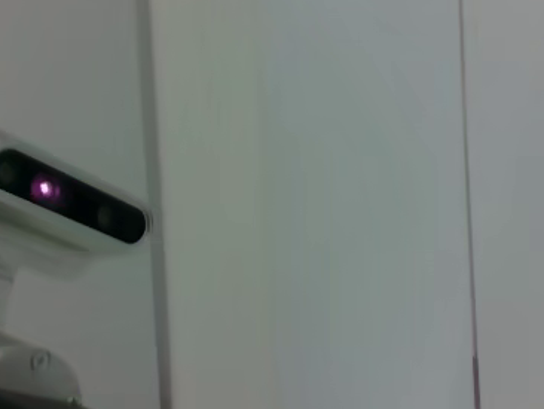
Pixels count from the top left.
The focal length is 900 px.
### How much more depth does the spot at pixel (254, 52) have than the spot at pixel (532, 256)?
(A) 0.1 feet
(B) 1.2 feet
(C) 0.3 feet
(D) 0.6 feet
B

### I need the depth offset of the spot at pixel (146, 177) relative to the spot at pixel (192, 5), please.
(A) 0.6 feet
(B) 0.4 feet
A

